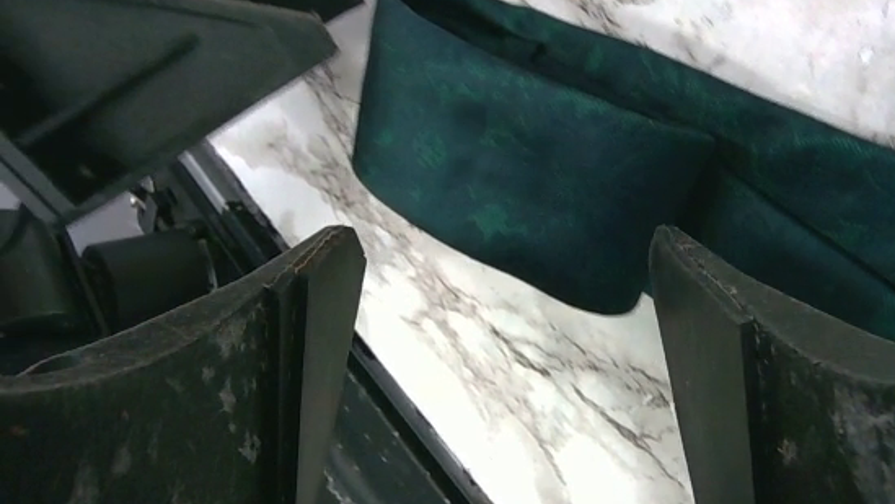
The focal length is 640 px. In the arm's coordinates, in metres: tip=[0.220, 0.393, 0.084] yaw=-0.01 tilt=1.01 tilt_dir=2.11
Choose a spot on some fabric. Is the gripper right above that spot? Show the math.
Fabric: at (538, 139)
Spot straight below the gripper: (555, 230)
Error right in the picture ≈ -0.003 m
Error up in the picture ≈ 0.024 m
Picture right, in the arm's axes = (cos(yaw), sin(yaw)) = (cos(-0.01), sin(-0.01)) = (1.000, -0.010)
Picture up, in the arm's axes = (-sin(yaw), cos(yaw)) = (0.010, 1.000)
Move = error right × picture right + error up × picture up = -0.003 × (1.000, -0.010) + 0.024 × (0.010, 1.000) = (-0.003, 0.024) m
Goal = tip + move = (0.220, 0.393) + (-0.003, 0.024) = (0.217, 0.417) m
Distance to move = √((-0.003)² + 0.024²) = 0.024 m
Lined up (within 0.02 m)? 0.024 ≥ 0.02, so no
